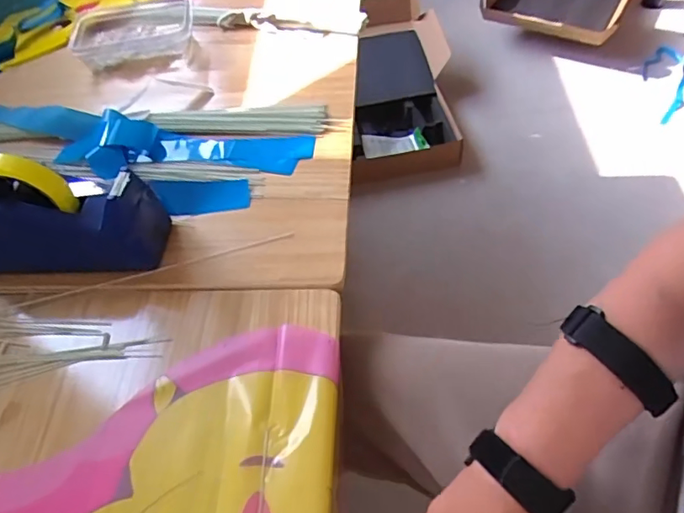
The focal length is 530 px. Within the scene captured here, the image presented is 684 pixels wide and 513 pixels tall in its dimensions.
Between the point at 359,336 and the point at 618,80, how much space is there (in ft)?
4.178

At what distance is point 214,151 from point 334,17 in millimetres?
302

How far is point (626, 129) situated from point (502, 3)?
49.6 cm

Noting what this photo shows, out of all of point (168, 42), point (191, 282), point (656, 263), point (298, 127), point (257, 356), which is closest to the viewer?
point (656, 263)

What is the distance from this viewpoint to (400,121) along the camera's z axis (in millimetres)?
1400

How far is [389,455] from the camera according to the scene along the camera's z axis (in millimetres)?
515

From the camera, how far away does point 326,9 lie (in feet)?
2.637

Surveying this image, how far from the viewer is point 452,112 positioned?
1.411 m

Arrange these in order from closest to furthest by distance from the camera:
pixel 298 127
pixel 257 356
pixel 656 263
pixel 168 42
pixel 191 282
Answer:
pixel 656 263 → pixel 257 356 → pixel 191 282 → pixel 298 127 → pixel 168 42

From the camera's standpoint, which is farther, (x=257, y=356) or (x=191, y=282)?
(x=191, y=282)

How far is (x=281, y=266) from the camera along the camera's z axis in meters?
0.543

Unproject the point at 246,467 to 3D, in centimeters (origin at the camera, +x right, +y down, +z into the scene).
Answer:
(-7.5, 16.6, 42.5)

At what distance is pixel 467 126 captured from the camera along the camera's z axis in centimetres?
141.0

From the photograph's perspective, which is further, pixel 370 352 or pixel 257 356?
pixel 370 352

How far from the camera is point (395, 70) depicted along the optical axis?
140.2 centimetres

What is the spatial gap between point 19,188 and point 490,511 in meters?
0.481

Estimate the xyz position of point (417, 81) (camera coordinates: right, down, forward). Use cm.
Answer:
(20.2, -46.7, 138.3)

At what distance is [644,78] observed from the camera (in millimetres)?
1411

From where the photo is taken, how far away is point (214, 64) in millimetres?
834

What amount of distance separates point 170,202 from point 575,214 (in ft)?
3.110

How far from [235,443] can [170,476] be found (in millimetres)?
55

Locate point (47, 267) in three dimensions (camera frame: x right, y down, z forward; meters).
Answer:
(-0.307, 0.010, 0.553)

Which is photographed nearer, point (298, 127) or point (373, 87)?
point (298, 127)
